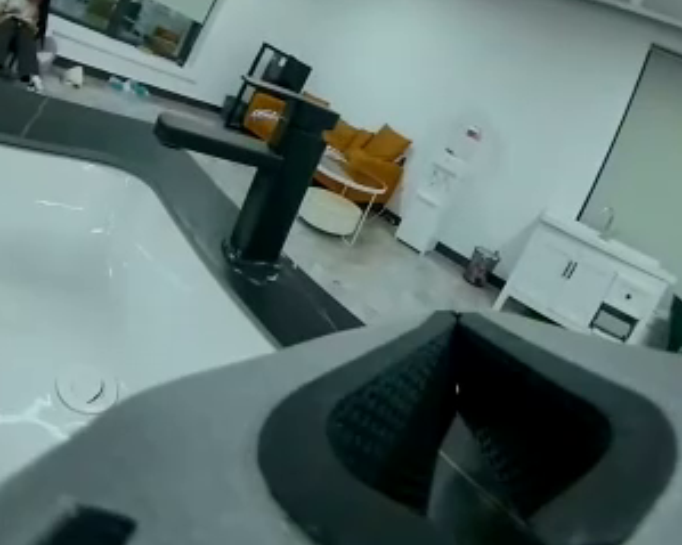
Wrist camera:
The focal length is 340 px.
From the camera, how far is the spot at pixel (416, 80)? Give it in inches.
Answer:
117.7 inches
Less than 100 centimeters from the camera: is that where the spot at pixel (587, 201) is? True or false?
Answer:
False
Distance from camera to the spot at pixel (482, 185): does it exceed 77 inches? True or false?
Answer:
True
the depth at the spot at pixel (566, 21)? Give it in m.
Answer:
2.001 meters
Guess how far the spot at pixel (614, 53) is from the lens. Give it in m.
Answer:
1.843 meters
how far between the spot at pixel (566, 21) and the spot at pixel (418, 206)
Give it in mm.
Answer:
2186 millimeters
